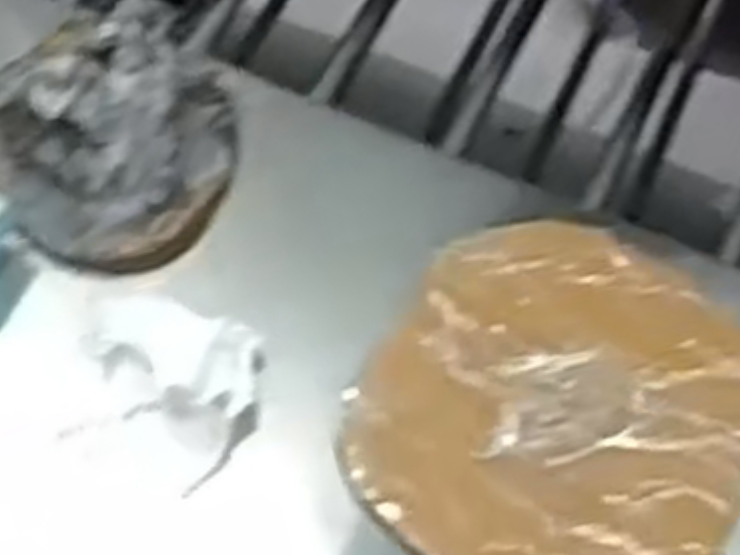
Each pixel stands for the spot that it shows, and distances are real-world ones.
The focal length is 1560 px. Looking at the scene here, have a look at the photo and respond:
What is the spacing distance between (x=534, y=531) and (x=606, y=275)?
0.117 metres

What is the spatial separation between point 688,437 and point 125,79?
25.0cm

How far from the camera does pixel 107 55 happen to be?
1.954 ft

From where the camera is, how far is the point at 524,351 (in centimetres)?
59.0

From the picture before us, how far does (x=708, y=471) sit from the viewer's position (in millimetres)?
570

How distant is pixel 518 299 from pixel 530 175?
0.386 m

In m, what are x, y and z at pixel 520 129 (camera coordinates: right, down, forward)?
(0.092, -0.091, 0.976)

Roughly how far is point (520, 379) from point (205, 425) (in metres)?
0.118

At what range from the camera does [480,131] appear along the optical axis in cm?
97.6

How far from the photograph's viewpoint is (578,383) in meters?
0.583

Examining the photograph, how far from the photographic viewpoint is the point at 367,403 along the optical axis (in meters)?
0.578

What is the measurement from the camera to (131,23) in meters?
0.607

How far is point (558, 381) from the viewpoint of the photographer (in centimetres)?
58.1

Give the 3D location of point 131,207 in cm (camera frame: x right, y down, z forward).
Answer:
(-9.4, -2.8, 61.3)

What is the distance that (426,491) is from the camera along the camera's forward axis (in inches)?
22.38

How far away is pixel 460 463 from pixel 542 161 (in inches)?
17.32

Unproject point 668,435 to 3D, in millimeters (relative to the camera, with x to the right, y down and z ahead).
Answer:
(110, 59, 584)
